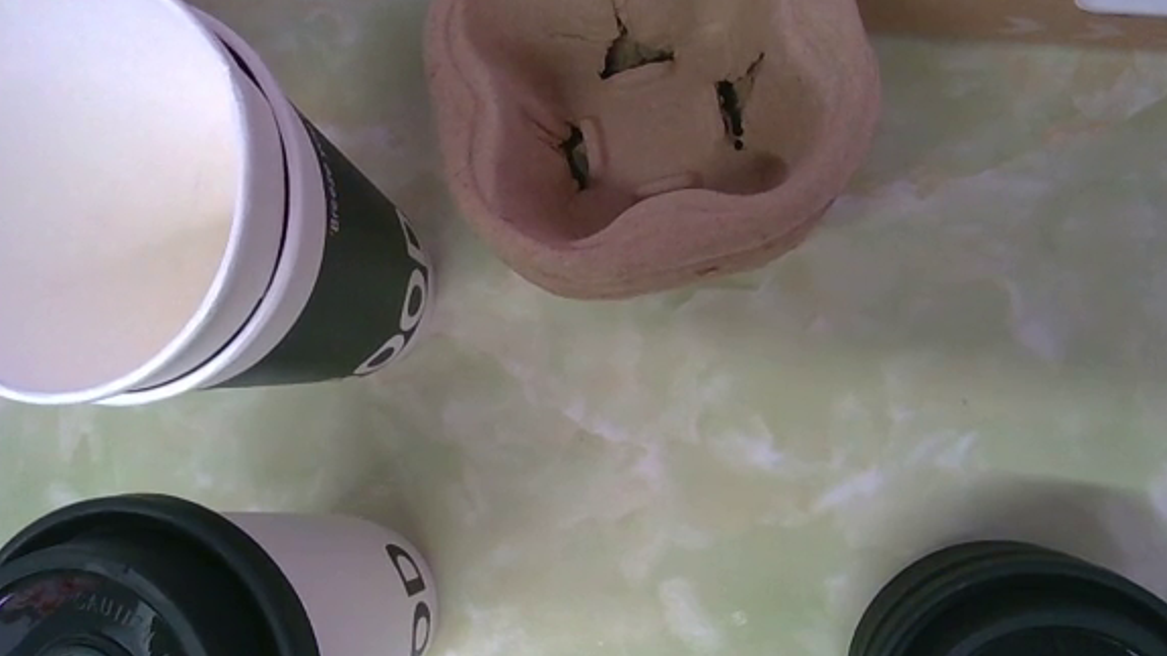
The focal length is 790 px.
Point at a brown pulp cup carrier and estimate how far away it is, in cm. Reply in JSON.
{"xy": [656, 116], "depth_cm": 23.1}
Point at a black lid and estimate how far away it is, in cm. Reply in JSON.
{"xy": [1030, 630], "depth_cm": 19.1}
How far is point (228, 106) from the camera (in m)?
0.147
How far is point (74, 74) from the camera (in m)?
0.172
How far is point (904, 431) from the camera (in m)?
0.244
